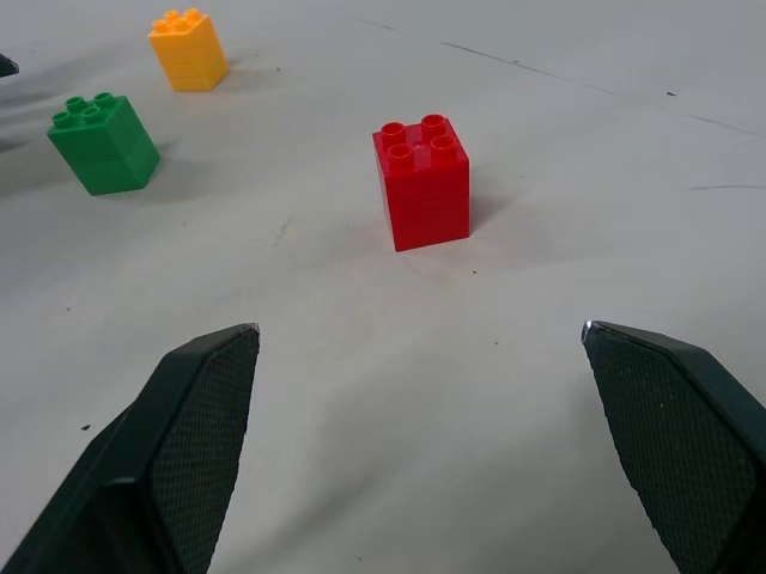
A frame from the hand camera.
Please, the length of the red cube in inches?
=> 1.8 inches
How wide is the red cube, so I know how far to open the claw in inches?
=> 1.2 inches
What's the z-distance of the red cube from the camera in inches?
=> 6.4 inches
